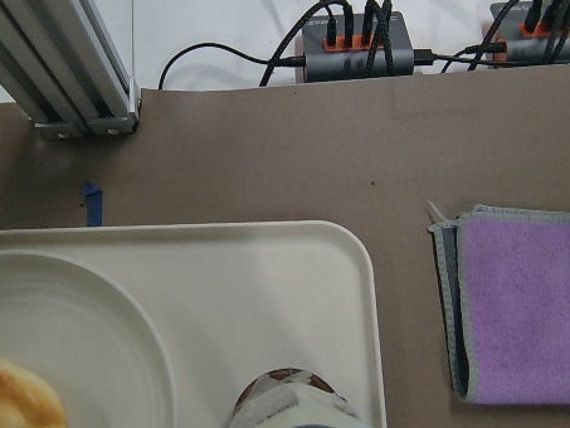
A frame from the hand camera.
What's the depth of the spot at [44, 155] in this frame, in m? 0.390 meters.
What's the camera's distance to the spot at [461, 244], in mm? 372 millimeters.
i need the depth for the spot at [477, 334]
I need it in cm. 35.1 centimeters.
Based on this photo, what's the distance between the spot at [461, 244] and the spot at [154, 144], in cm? 21.3 centimeters.
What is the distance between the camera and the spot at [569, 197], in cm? 39.1 centimeters.
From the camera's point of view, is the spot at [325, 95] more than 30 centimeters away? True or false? True.
